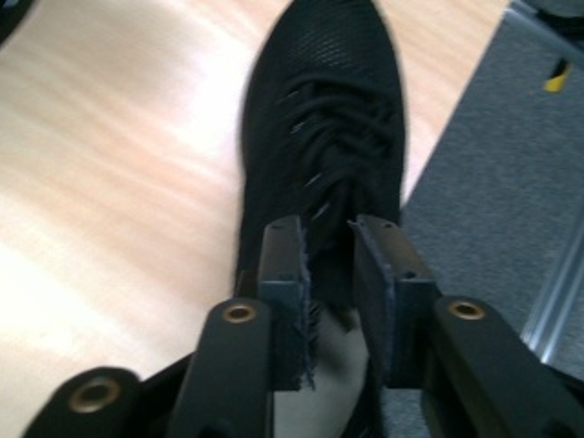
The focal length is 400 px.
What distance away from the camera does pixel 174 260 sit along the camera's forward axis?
234 millimetres

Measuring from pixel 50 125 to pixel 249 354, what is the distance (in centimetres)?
23.7

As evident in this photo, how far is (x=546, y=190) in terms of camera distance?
1.04 metres

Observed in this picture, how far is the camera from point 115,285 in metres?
0.23

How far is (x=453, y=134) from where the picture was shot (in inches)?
40.59

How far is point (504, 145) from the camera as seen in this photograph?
104.6 centimetres

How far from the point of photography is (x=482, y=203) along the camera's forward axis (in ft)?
3.31

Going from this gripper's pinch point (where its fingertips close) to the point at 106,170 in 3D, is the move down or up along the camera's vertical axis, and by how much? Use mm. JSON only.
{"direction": "up", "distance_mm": 35}

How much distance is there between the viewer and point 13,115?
0.770ft

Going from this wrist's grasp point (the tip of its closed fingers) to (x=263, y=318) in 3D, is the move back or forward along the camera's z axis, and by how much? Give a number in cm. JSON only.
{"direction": "back", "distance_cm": 4.3}

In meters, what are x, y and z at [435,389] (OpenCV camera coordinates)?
(0.026, 0.031, 0.071)

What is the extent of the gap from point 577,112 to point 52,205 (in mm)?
1313

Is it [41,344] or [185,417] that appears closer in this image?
[185,417]

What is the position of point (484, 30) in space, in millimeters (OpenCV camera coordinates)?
(144, -141, 293)

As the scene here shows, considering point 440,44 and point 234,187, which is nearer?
point 234,187

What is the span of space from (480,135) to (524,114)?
15.5 centimetres

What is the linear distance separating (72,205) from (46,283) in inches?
1.82

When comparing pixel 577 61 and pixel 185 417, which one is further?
pixel 577 61

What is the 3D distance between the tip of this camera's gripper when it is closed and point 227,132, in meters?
0.16

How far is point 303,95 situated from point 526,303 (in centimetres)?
102.2

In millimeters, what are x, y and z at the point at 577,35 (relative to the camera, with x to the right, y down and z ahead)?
(801, -515, 1097)

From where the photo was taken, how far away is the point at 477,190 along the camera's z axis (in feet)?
3.32

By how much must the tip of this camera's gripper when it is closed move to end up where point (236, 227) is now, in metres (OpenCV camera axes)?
(-0.044, -0.002, 0.131)

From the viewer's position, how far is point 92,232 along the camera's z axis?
0.23 m

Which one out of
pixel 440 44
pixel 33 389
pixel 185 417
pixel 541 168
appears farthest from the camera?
pixel 541 168

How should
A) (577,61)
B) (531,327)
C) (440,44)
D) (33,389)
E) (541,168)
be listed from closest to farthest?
(33,389)
(440,44)
(531,327)
(541,168)
(577,61)
